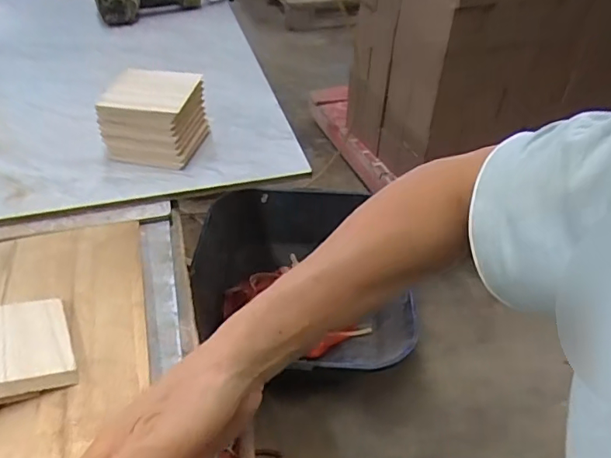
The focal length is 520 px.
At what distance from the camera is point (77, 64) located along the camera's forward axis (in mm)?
837

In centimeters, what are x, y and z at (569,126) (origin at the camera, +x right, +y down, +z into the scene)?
(15.0, -5.8, 29.9)

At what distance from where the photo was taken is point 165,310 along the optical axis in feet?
1.603

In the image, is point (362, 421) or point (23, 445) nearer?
point (23, 445)

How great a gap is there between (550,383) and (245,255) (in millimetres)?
814

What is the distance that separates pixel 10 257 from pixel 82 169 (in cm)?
15.0

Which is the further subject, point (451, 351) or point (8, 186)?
point (451, 351)

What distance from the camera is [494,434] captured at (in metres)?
1.112

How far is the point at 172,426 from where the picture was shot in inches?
10.41

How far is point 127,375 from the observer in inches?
16.72

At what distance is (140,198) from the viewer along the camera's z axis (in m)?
0.591

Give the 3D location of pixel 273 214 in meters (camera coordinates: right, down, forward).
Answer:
(-0.091, -0.041, 1.502)

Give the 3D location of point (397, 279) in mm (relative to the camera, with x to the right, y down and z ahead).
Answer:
(61, 34, 348)

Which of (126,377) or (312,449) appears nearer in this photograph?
(126,377)

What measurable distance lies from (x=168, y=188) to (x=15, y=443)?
12.13 inches

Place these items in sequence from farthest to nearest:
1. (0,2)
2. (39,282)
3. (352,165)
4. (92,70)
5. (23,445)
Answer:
(352,165), (0,2), (92,70), (39,282), (23,445)

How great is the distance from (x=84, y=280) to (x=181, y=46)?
24.43 inches

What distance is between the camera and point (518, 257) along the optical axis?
0.289 meters

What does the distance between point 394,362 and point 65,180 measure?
0.734 m

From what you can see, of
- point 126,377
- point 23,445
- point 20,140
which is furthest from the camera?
point 20,140

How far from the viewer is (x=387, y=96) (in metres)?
1.625

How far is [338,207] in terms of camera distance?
1.536m

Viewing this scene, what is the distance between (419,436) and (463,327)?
316 millimetres
